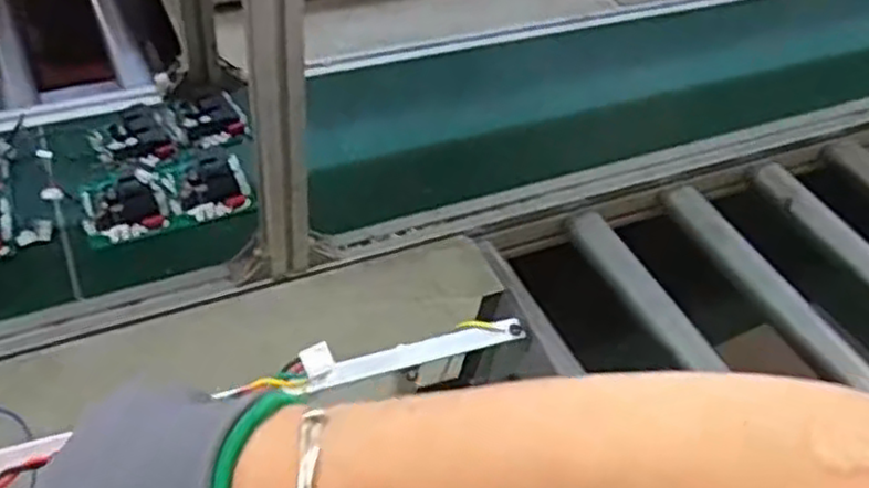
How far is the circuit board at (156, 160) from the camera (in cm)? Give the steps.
Edge pixels: (81, 223), (250, 182)
Real span ≈ 20.3 cm
Span in pixels = √((250 − 81)² + (223 − 182)²) = 174 px
Focal length ≈ 810 px
Depth = focal length × real span ÷ span in pixels = 810 × 20.3 ÷ 174 = 94.5 cm
